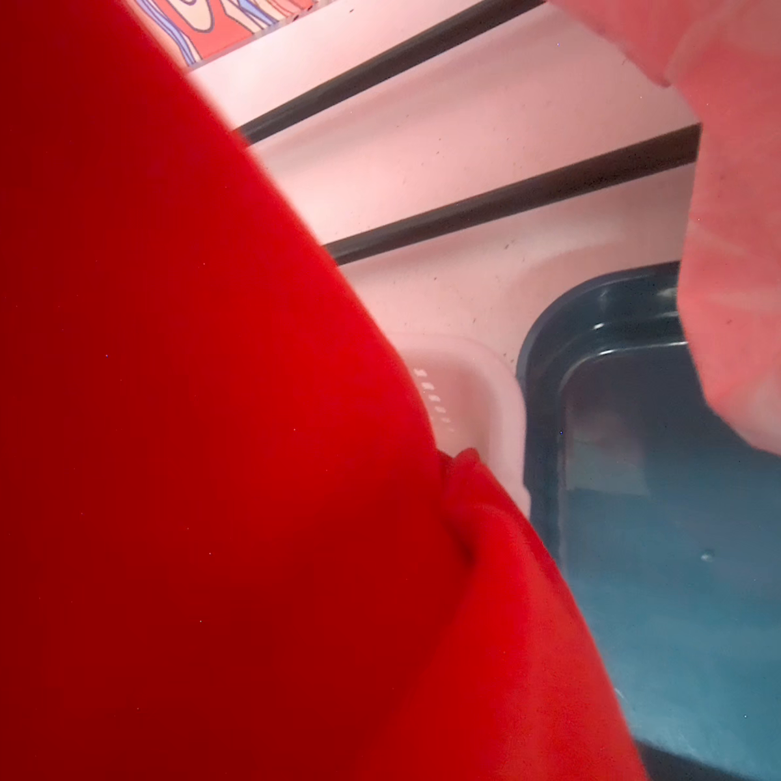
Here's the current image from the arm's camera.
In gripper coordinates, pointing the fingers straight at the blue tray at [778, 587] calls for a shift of 8.3 in to the right and 3.3 in down.
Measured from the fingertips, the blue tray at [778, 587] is 9.5 in away.
